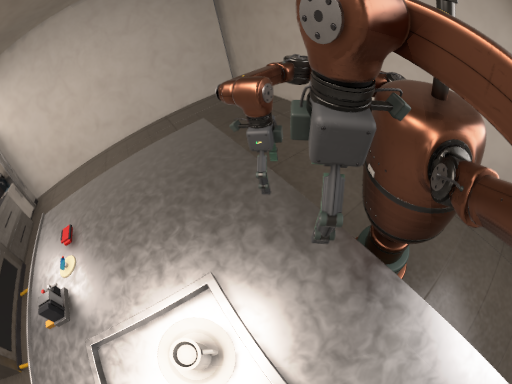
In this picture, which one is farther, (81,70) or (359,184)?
(81,70)

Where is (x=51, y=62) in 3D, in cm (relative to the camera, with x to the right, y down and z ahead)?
(-383.9, -243.1, 240.8)

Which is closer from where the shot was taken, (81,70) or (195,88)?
(81,70)

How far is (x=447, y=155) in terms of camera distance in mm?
347

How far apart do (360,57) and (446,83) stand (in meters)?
0.081

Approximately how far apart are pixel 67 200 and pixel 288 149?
7.886 ft

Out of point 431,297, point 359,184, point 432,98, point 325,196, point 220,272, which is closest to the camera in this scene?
point 325,196

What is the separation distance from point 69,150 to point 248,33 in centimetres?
439.2

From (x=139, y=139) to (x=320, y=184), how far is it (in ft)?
11.575

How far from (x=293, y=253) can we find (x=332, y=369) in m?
0.408

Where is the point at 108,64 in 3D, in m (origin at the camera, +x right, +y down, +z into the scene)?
(-2.858, -2.471, 3.171)

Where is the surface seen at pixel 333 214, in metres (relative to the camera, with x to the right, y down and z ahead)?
(0.083, 0.024, 0.229)

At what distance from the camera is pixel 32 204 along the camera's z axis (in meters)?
3.047

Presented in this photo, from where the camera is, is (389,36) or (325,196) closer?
(389,36)

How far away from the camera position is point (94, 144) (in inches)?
151.18

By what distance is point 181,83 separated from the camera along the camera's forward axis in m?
4.271

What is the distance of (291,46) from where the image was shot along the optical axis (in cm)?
291.3

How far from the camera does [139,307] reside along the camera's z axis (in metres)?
0.671

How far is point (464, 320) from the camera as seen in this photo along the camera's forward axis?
0.933 m

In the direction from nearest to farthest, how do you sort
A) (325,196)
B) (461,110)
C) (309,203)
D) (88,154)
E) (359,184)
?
(325,196) < (461,110) < (309,203) < (359,184) < (88,154)

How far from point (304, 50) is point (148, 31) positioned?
3.059 metres

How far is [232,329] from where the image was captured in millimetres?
588

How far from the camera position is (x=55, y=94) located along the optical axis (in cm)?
279.2
